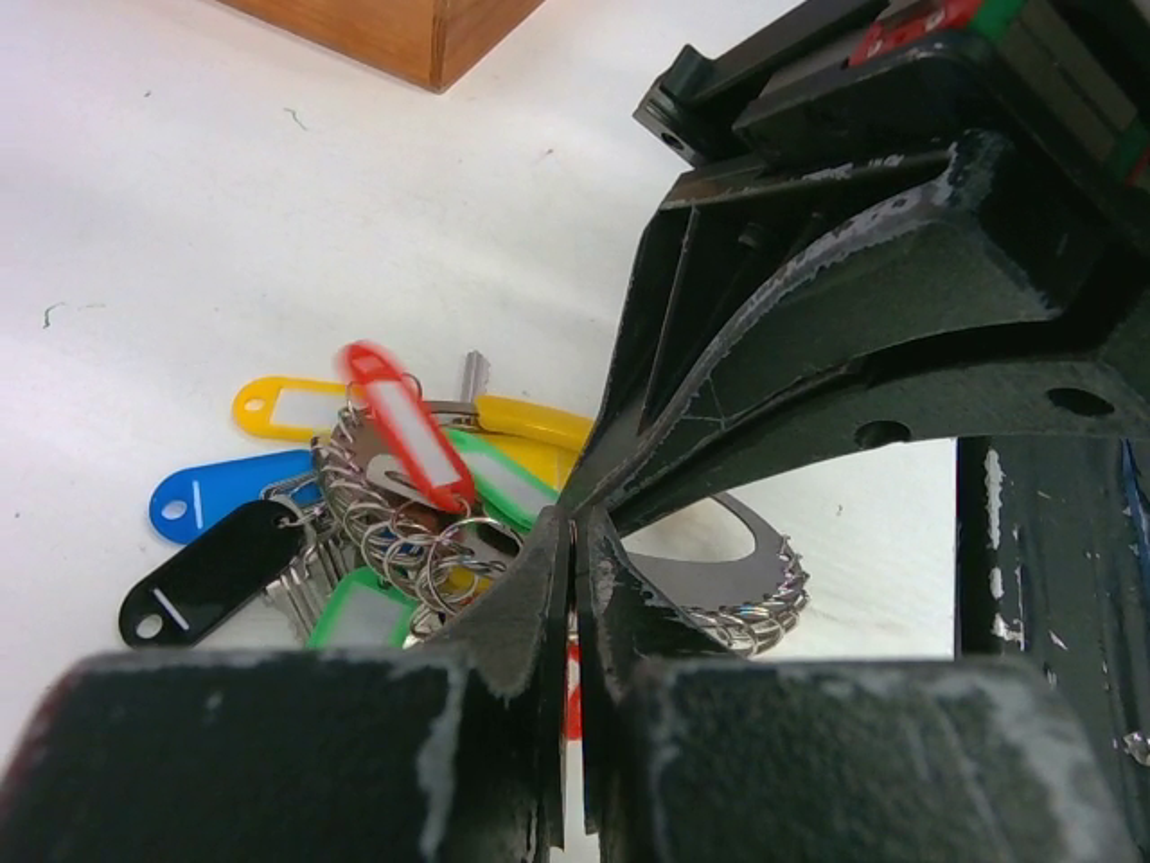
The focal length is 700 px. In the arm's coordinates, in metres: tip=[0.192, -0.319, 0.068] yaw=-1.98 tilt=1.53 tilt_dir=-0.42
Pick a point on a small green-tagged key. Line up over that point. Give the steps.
Small green-tagged key: pixel (509, 486)
Where the gripper would land: (535, 625)
Offset right in the picture ≈ -0.012 m
Offset up in the picture ≈ 0.026 m
Picture right, in the arm's axes = (cos(yaw), sin(yaw)) = (cos(-1.98), sin(-1.98)) = (-0.398, -0.917)
Picture up, in the arm's axes = (-sin(yaw), cos(yaw)) = (0.917, -0.398)
Move = offset right * picture right + offset up * picture up = -0.012 * (-0.398, -0.917) + 0.026 * (0.917, -0.398) = (0.029, 0.001) m
Goal = tip + move = (0.192, -0.319) + (0.029, 0.001) = (0.221, -0.318) m
Distance to move = sqrt(0.029^2 + 0.001^2) = 0.029 m
Already lined up (within 0.02 m)? 0.029 >= 0.02, so no
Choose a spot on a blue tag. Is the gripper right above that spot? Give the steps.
Blue tag: pixel (193, 498)
Where the gripper would land: (535, 625)
Offset right in the picture ≈ -0.096 m
Offset up in the picture ≈ 0.026 m
Picture right, in the arm's axes = (cos(yaw), sin(yaw)) = (cos(-1.98), sin(-1.98)) = (-0.398, -0.917)
Picture up, in the arm's axes = (-sin(yaw), cos(yaw)) = (0.917, -0.398)
Move = offset right * picture right + offset up * picture up = -0.096 * (-0.398, -0.917) + 0.026 * (0.917, -0.398) = (0.062, 0.078) m
Goal = tip + move = (0.192, -0.319) + (0.062, 0.078) = (0.254, -0.241) m
Distance to move = sqrt(0.062^2 + 0.078^2) = 0.100 m
Lined up (within 0.02 m)? 0.100 >= 0.02, so no
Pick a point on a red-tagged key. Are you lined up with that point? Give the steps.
Red-tagged key: pixel (401, 418)
Where the gripper would land: (535, 625)
Offset right in the picture ≈ -0.042 m
Offset up in the picture ≈ 0.035 m
Picture right, in the arm's axes = (cos(yaw), sin(yaw)) = (cos(-1.98), sin(-1.98)) = (-0.398, -0.917)
Picture up, in the arm's axes = (-sin(yaw), cos(yaw)) = (0.917, -0.398)
Move = offset right * picture right + offset up * picture up = -0.042 * (-0.398, -0.917) + 0.035 * (0.917, -0.398) = (0.049, 0.025) m
Goal = tip + move = (0.192, -0.319) + (0.049, 0.025) = (0.241, -0.294) m
Distance to move = sqrt(0.049^2 + 0.025^2) = 0.055 m
Lined up (within 0.02 m)? 0.055 >= 0.02, so no
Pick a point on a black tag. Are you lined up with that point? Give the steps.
Black tag: pixel (221, 570)
Where the gripper would land: (535, 625)
Offset right in the picture ≈ -0.083 m
Offset up in the picture ≈ 0.005 m
Picture right, in the arm's axes = (cos(yaw), sin(yaw)) = (cos(-1.98), sin(-1.98)) = (-0.398, -0.917)
Picture up, in the arm's axes = (-sin(yaw), cos(yaw)) = (0.917, -0.398)
Move = offset right * picture right + offset up * picture up = -0.083 * (-0.398, -0.917) + 0.005 * (0.917, -0.398) = (0.038, 0.074) m
Goal = tip + move = (0.192, -0.319) + (0.038, 0.074) = (0.230, -0.245) m
Distance to move = sqrt(0.038^2 + 0.074^2) = 0.083 m
Lined up (within 0.02 m)? 0.083 >= 0.02, so no
